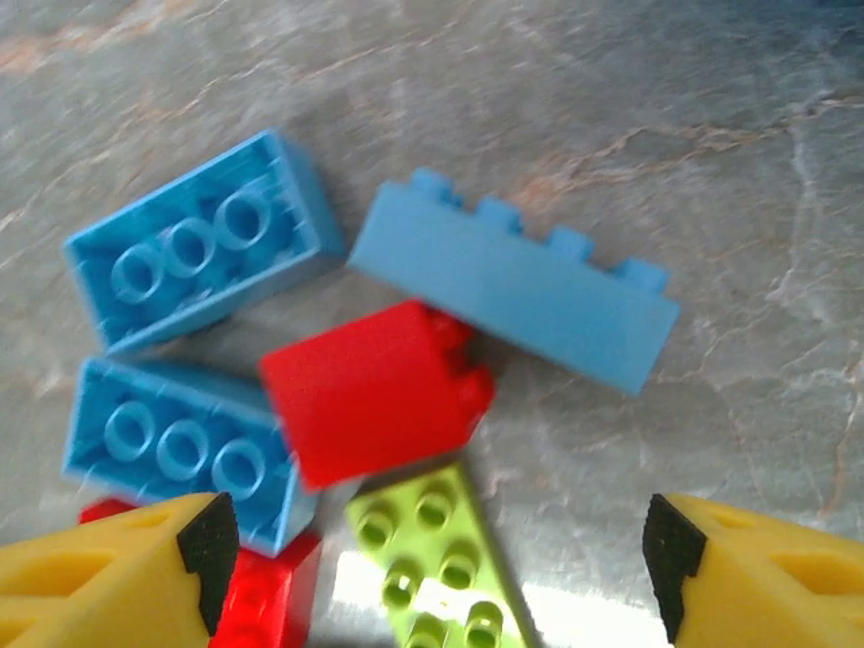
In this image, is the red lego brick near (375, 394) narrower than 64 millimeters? yep
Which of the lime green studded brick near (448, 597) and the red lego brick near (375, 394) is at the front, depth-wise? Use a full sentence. Weighing the lime green studded brick near (448, 597) against the red lego brick near (375, 394) for camera distance, the nearer is the red lego brick.
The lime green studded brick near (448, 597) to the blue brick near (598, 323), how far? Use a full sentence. The estimated distance from the blue brick near (598, 323) to the lime green studded brick near (448, 597) is 8.0 centimeters.
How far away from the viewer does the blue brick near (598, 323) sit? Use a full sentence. The distance from the camera to the blue brick near (598, 323) is 10.0 centimeters.
